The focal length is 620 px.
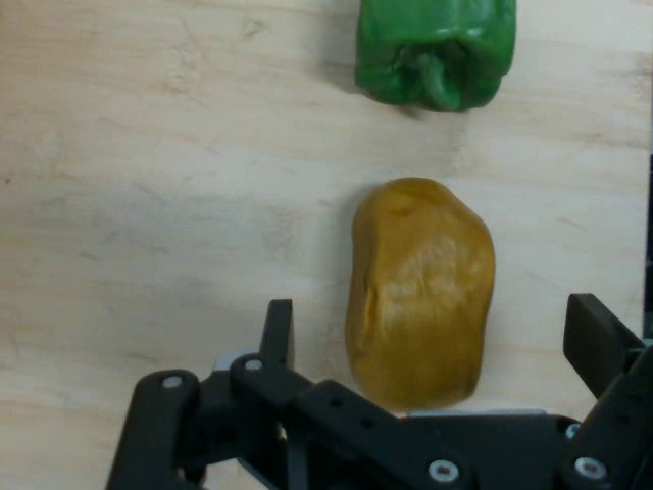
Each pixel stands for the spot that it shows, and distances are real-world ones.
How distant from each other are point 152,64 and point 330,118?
80mm

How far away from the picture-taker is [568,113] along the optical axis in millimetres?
267

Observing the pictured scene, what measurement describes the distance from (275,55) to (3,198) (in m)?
0.128

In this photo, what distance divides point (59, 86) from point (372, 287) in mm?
162

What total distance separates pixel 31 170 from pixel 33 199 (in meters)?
0.012

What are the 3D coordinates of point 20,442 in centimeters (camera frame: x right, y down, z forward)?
(-11.8, 7.6, 23.9)

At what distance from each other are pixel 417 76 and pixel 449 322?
0.095m

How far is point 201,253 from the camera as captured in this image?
0.253 m

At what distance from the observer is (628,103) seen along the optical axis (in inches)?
10.57

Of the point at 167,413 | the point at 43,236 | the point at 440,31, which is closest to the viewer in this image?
the point at 167,413

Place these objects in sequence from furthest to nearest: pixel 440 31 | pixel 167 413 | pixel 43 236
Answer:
pixel 43 236 > pixel 440 31 > pixel 167 413

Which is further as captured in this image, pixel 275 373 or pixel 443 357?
pixel 443 357

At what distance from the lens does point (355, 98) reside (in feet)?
0.874

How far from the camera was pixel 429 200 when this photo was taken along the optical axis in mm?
217

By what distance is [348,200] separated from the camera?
10.16 inches

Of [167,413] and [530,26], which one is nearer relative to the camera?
[167,413]

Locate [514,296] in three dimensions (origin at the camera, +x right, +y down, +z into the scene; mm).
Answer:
(76, 21, 253)

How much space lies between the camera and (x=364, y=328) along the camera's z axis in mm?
212

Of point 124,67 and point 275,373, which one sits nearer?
point 275,373

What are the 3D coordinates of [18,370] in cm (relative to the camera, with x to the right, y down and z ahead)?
(-12.1, 4.9, 24.4)

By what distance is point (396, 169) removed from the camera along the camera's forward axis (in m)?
0.261

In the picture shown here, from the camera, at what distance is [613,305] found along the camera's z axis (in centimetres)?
25.3

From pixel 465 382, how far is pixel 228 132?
0.459ft
